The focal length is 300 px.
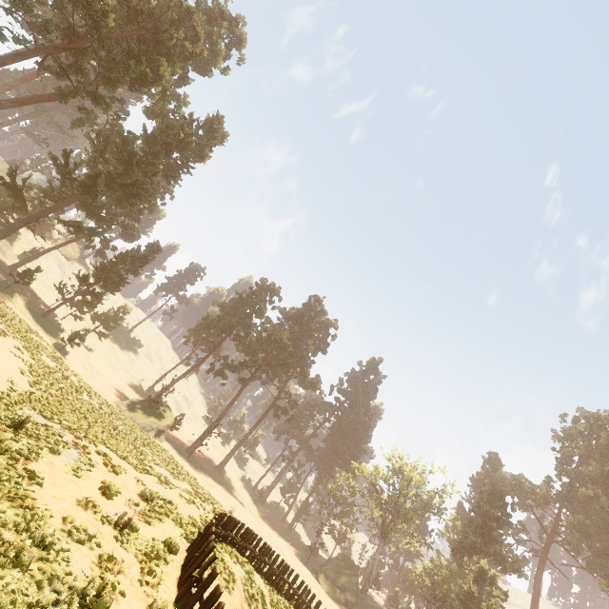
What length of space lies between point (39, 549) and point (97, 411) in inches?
759

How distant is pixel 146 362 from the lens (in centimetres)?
7350

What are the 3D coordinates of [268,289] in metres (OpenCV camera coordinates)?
(-6.60, -2.73, 56.34)

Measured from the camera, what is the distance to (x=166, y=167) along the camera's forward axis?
135ft

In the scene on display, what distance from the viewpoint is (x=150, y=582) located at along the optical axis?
810 cm

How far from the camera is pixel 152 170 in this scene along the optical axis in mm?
35312

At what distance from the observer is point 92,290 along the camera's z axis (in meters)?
39.4

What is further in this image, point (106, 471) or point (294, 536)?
point (294, 536)

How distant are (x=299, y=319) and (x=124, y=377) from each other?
3373 centimetres

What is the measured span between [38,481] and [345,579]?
50044mm

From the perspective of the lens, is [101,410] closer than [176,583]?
No

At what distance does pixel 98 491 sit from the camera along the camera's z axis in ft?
33.9

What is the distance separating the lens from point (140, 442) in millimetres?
27875

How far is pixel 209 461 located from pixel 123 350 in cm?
3043

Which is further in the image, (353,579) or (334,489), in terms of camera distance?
(334,489)

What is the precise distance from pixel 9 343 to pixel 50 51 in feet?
78.7

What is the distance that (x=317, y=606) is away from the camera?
1878 cm

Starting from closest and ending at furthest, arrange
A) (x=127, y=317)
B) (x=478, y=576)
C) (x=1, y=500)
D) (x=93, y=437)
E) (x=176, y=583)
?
(x=1, y=500), (x=176, y=583), (x=93, y=437), (x=478, y=576), (x=127, y=317)

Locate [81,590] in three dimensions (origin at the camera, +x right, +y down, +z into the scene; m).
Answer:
(-4.51, 5.78, 6.16)

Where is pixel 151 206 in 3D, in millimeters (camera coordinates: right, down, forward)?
(-22821, -14574, 45500)

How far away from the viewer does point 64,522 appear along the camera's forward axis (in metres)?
7.80

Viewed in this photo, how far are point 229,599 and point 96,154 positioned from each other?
4326 centimetres

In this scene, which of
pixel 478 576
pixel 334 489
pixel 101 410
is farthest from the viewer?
pixel 334 489
